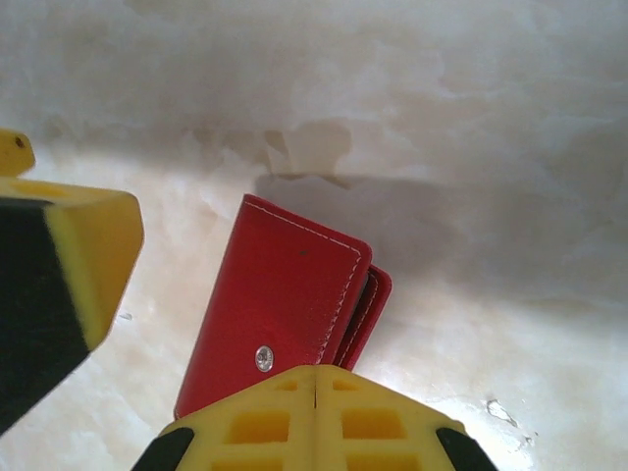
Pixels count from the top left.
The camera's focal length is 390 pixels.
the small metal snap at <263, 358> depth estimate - 5.4 inches.
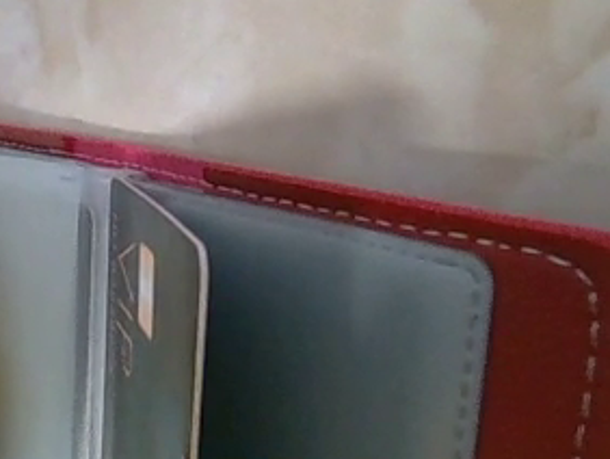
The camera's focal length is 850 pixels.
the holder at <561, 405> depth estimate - 3.0 inches.
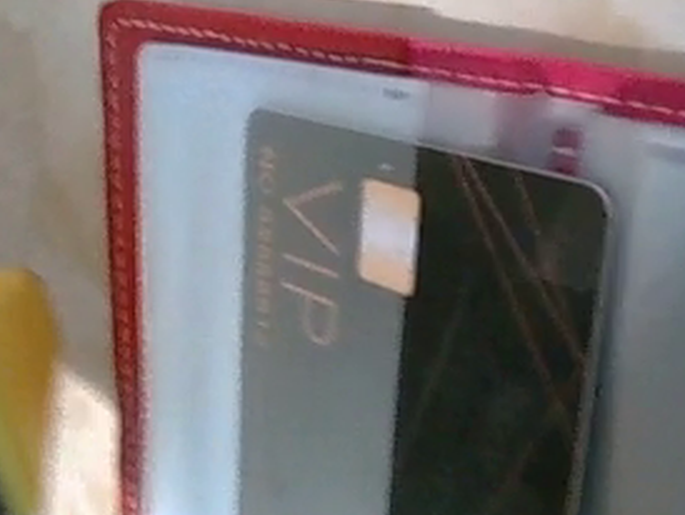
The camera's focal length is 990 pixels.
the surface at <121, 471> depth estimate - 6.7 inches.
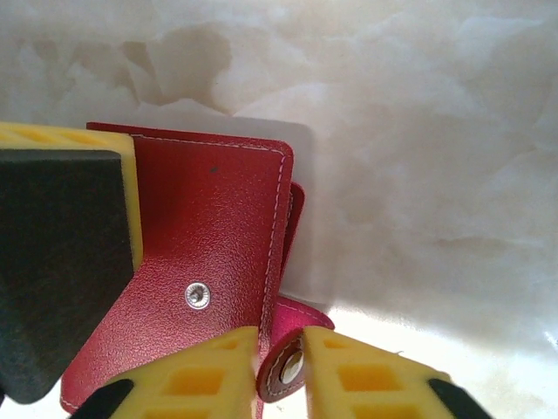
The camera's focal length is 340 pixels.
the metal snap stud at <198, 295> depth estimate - 4.6 inches.
